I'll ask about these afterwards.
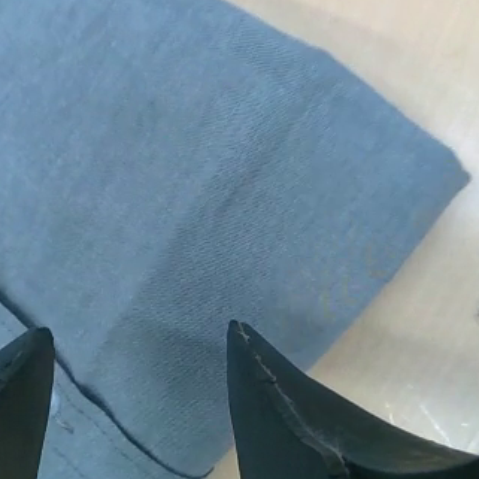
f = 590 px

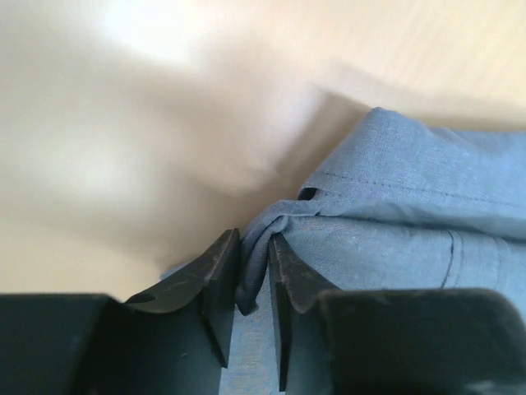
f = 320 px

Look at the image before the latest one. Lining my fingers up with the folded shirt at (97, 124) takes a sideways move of 14 millimetres to the left.
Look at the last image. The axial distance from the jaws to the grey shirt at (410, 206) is 10 millimetres.
